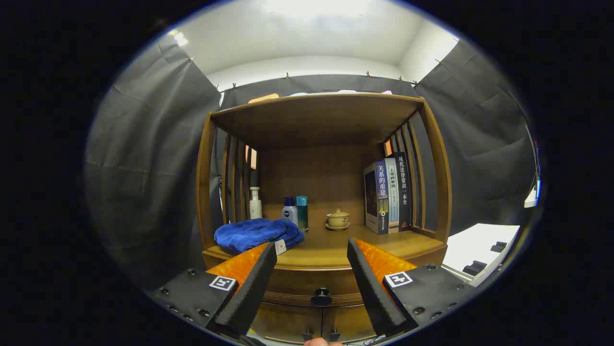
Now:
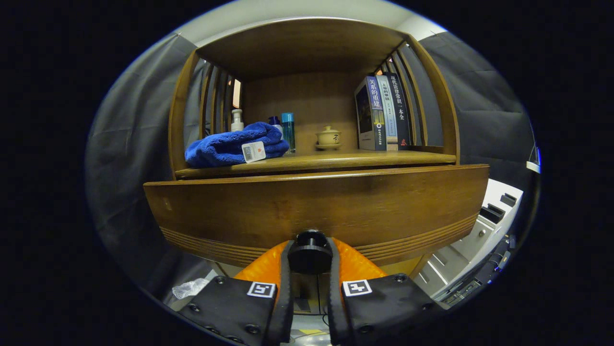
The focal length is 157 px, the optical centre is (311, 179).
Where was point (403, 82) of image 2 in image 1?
[409, 160]
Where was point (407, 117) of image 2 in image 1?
[409, 199]
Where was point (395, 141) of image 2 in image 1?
[396, 225]
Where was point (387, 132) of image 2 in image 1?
[390, 218]
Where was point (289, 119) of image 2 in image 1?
[303, 203]
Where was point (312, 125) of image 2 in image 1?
[324, 203]
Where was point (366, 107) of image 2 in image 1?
[373, 193]
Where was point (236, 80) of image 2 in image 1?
[252, 150]
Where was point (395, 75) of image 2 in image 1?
[403, 154]
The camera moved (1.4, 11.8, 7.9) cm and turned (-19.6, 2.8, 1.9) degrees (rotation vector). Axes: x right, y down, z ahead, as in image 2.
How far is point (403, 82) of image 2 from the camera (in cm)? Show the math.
Same point in image 1: (409, 160)
Lens distortion: too large to triangulate
Depth by eye ≈ 30.0 cm
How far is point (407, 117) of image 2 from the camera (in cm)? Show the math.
Same point in image 1: (409, 199)
Lens distortion: too large to triangulate
Depth by eye ≈ 34.1 cm
